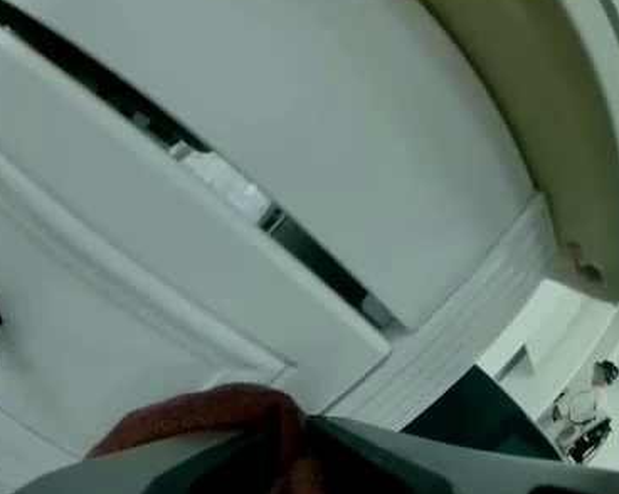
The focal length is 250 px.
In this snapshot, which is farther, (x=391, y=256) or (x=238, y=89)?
(x=391, y=256)

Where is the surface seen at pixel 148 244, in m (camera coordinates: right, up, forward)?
(-0.049, 0.002, 0.070)

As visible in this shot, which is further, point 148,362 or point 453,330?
point 453,330

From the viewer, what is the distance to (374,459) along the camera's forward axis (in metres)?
0.057

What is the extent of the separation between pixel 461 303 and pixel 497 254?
1.04 inches

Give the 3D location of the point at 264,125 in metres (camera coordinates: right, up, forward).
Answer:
(-0.013, 0.036, 0.073)

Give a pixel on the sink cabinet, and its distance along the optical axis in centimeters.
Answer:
[83,256], 6.7 centimeters

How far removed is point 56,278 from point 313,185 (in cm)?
9.7

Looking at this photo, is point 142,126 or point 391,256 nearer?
point 142,126

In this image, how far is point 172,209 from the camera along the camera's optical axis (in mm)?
68

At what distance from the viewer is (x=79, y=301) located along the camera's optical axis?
0.231ft

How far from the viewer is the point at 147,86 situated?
6.3 cm

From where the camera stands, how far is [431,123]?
0.083 metres

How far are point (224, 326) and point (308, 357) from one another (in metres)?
0.034

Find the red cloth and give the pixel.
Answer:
[226, 409]

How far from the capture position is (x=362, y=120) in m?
0.078

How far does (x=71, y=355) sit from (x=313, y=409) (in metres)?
0.109

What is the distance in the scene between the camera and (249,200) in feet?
0.241

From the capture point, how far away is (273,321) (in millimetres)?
84
